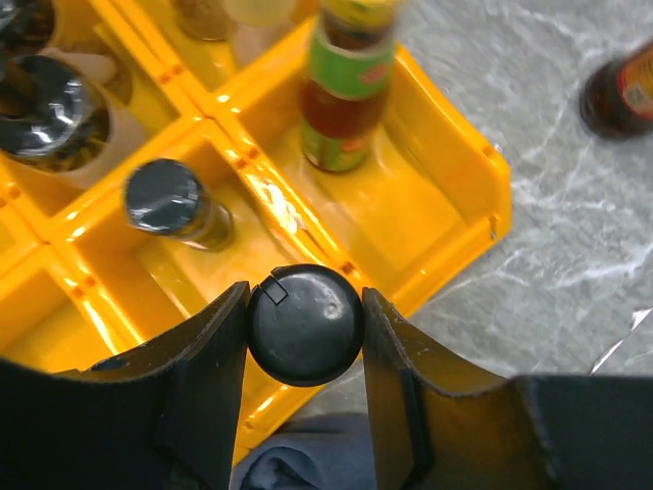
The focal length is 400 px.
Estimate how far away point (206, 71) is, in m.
0.318
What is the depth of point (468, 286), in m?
0.315
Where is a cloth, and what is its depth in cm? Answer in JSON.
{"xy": [320, 453], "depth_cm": 27.4}
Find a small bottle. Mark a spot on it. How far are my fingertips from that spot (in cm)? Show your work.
Where the fingertips would meet: pixel (309, 295), depth ≈ 14.9 cm
Small bottle: pixel (168, 203), depth ≈ 20.3 cm
Forward = object depth - fingertip depth = 20.3 - 14.9 = 5.4 cm
Right of the fingertips ≈ -7.4 cm
Down from the fingertips ≈ -4.0 cm
Distance = √(forward² + right² + down²) = √(5.4² + (-7.4)² + (-4.0)²) = 10.0 cm
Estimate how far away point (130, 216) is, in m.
0.203
